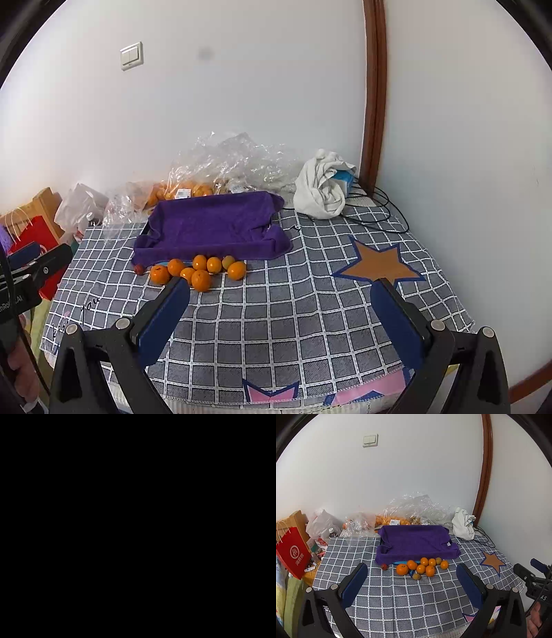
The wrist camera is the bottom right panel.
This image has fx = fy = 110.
<question>How far is it from the dark brown wooden strip at pixel (x=485, y=471) over to the spot at pixel (x=474, y=586)? Measure in cm.</question>
<answer>~85.4 centimetres</answer>
<question>How far is it from the spot at pixel (x=394, y=603) over to the spot at pixel (x=361, y=517)? Measure in cm.</question>
<answer>~44.7 centimetres</answer>
<question>How far is it from the spot at pixel (x=336, y=563) over to the spot at pixel (x=388, y=617)? Measure in cm.</question>
<answer>~29.6 centimetres</answer>
